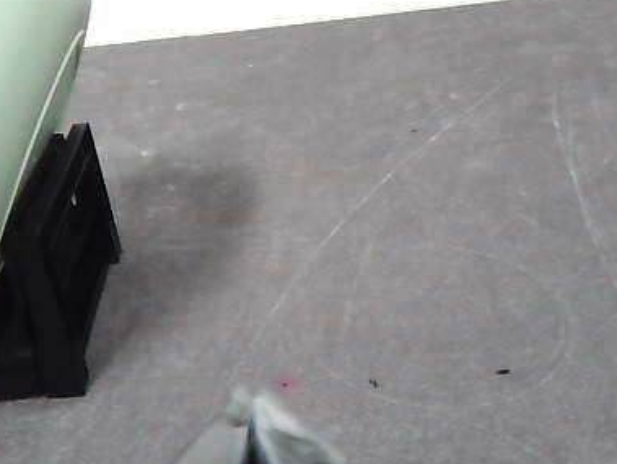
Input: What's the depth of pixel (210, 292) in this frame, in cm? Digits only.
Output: 36.4
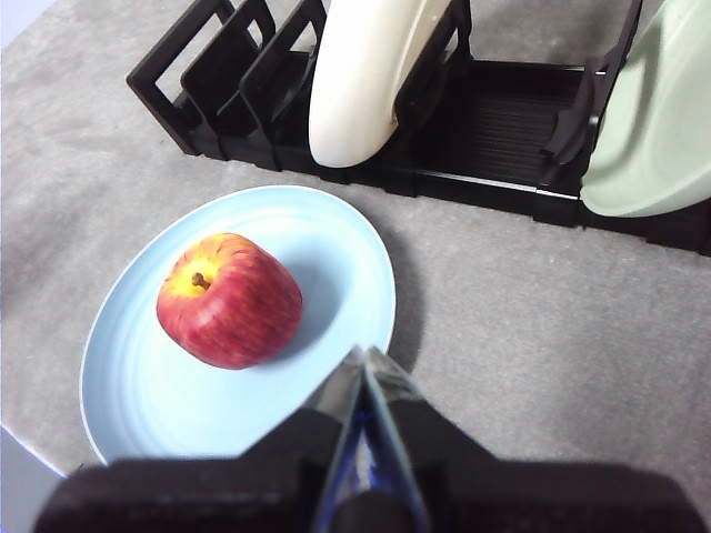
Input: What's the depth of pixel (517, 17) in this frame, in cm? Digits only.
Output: 40.3
